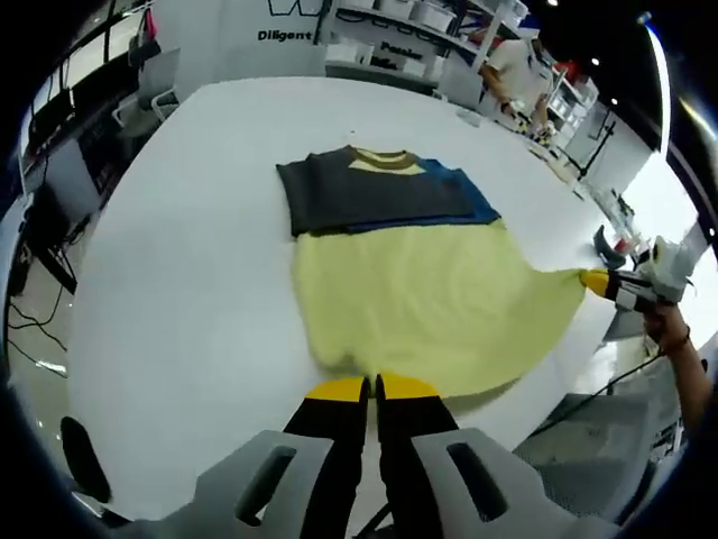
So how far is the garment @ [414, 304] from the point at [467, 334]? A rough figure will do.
About 7 cm.
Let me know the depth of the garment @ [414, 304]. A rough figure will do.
Roughly 25 cm from the viewpoint.
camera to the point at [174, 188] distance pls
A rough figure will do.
About 26 cm.
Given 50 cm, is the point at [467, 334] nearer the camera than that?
yep
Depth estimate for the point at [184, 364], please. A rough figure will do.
Its depth is about 16 cm.
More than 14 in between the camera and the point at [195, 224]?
nope
